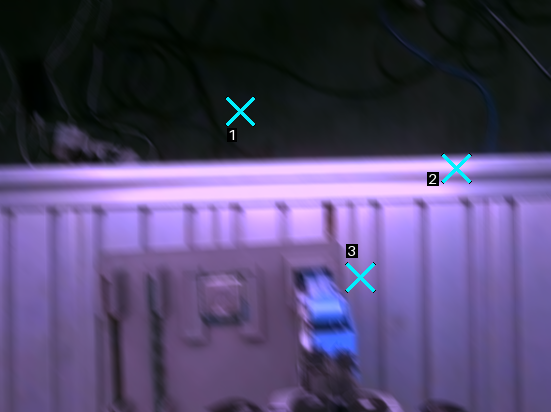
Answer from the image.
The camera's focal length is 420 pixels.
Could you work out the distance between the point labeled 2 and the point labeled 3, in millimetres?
about 126 millimeters
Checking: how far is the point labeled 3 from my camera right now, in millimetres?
about 360 millimeters
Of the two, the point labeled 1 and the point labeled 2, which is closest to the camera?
the point labeled 2
